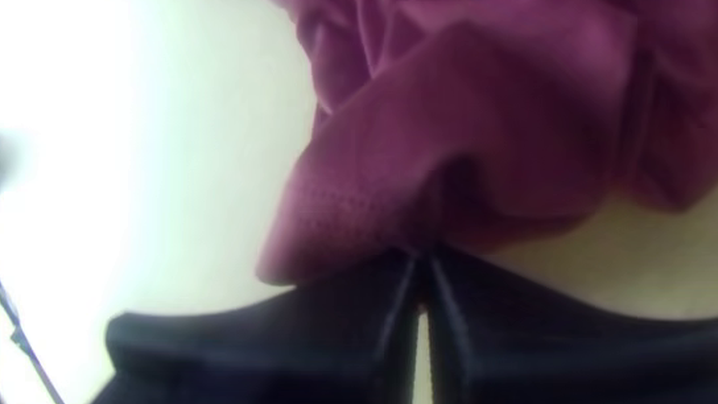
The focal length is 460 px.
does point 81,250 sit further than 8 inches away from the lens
Yes.
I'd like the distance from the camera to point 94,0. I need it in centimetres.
Around 30 centimetres.
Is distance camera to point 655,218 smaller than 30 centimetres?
Yes.
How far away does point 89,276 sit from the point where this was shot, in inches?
Around 10 inches.
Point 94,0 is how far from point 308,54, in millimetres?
Around 249 millimetres.
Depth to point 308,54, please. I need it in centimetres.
Around 18 centimetres.
